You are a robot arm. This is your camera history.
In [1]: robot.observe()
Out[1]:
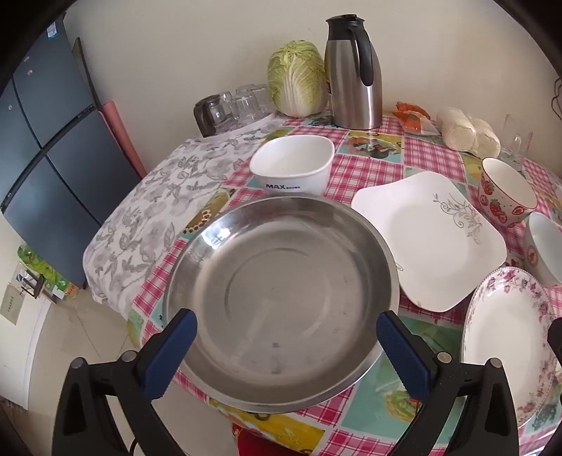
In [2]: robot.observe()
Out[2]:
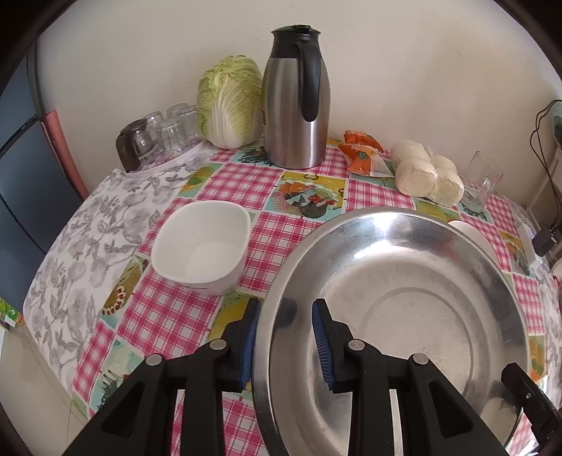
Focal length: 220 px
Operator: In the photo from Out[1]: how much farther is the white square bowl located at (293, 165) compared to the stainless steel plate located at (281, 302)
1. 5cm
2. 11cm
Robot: 2.
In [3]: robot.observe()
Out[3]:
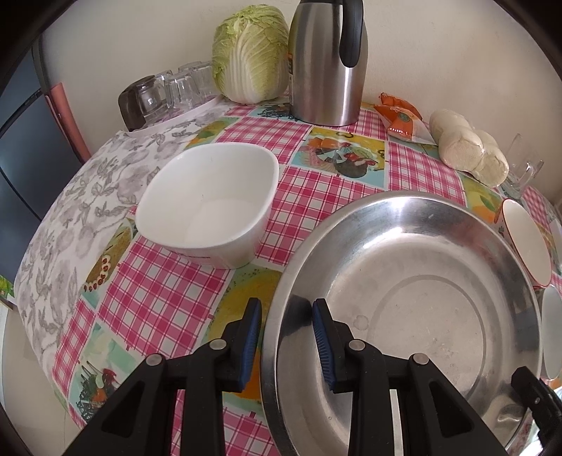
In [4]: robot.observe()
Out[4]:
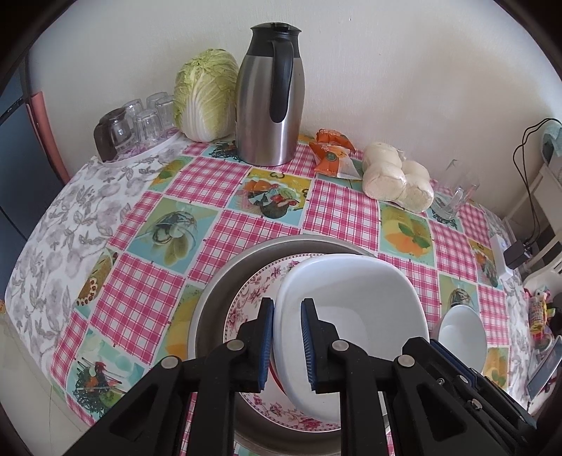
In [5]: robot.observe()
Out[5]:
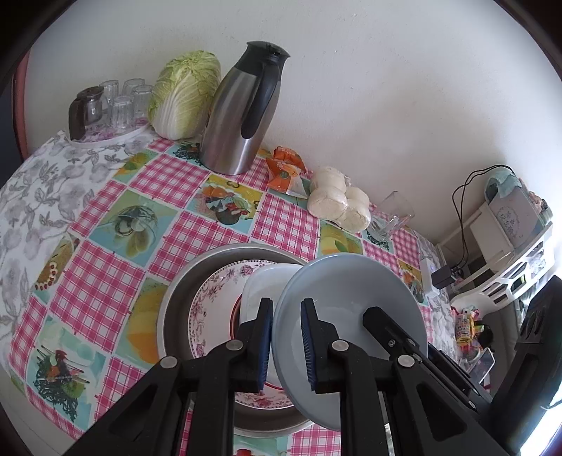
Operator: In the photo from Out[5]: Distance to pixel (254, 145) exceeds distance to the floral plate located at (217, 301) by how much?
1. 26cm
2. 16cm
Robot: 2.
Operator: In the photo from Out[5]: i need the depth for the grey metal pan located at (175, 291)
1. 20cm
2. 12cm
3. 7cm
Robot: 1.
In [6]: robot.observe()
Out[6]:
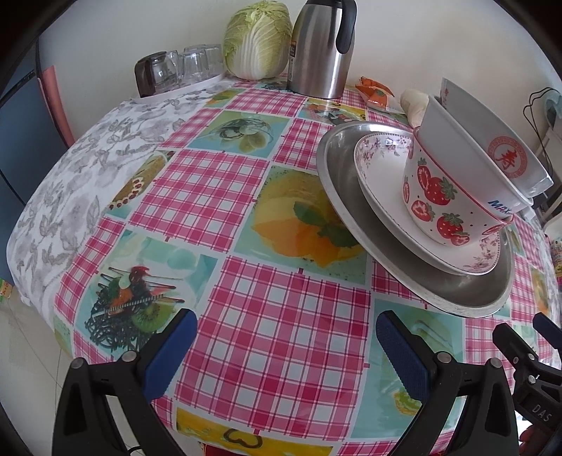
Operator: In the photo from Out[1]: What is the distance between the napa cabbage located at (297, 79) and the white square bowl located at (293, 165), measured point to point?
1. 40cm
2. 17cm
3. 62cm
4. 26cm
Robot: 4.
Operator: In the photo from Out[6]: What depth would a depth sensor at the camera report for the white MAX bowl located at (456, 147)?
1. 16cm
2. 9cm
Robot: 2.
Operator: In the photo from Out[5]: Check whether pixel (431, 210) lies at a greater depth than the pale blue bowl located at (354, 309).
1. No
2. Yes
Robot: 2.
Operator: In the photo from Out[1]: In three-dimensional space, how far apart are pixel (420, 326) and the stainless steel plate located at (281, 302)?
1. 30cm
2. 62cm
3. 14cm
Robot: 3.
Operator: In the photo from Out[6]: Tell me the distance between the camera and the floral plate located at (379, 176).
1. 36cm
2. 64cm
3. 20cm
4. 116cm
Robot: 3.
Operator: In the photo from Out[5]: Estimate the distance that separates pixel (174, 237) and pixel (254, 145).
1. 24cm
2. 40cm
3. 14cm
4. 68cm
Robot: 1.
